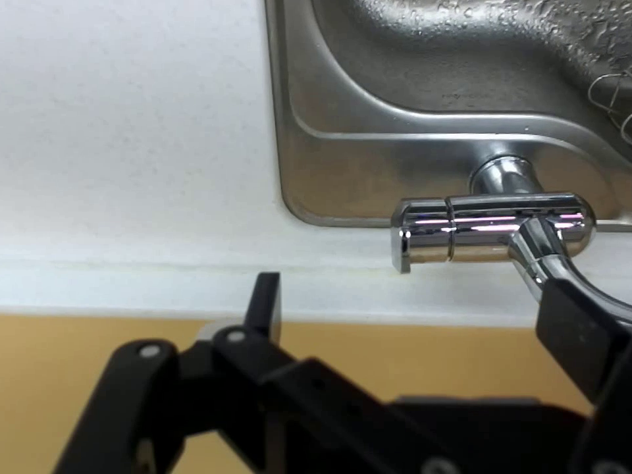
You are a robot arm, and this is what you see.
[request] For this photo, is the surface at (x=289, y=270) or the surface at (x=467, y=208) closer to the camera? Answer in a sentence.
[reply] The surface at (x=467, y=208) is the nearer one.
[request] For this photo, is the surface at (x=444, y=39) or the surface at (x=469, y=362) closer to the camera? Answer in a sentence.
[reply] The surface at (x=469, y=362) is the nearer one.
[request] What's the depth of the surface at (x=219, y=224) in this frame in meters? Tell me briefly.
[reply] 0.428m from the camera.
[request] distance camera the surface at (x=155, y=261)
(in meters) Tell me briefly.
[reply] About 0.460m.
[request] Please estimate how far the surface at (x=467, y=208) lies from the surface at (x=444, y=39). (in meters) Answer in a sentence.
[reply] My estimate is 0.226m.
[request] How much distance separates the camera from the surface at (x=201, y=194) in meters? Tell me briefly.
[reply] 0.410m.
